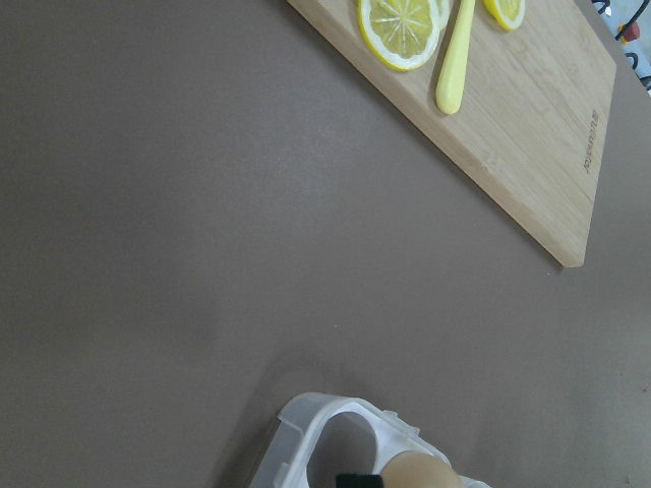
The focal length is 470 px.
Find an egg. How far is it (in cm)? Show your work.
Position in the image: (412, 468)
Opposite edges: (382, 469), (452, 469)
Size in pixels = 452 - 382 = 70 px
Physical size ≈ 3.4 cm
Depth = focal length * physical size / size in pixels = 470 * 3.4 / 70 = 22.8 cm
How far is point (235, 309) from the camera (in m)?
0.230
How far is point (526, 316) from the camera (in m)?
0.376
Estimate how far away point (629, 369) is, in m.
0.475
